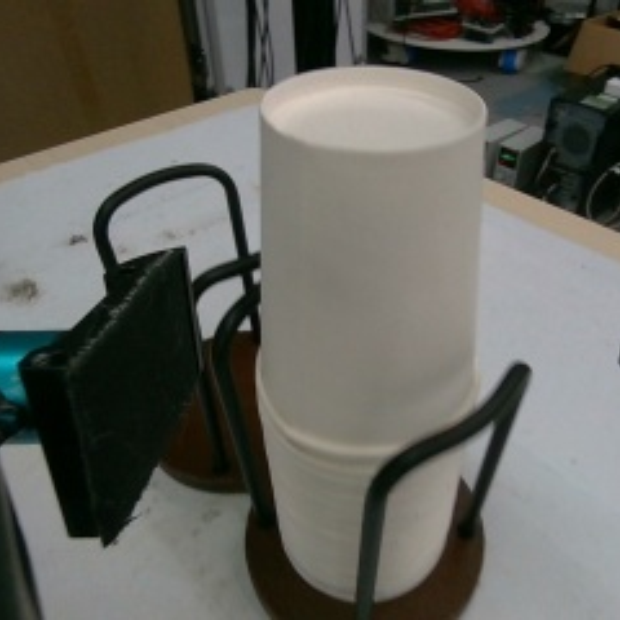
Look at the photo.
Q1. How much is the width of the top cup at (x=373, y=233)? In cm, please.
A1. Around 5.4 cm, I'd say.

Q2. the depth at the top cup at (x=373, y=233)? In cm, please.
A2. Close to 12.4 cm.

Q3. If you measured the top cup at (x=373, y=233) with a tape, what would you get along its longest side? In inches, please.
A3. I'd guess 4.1 in.

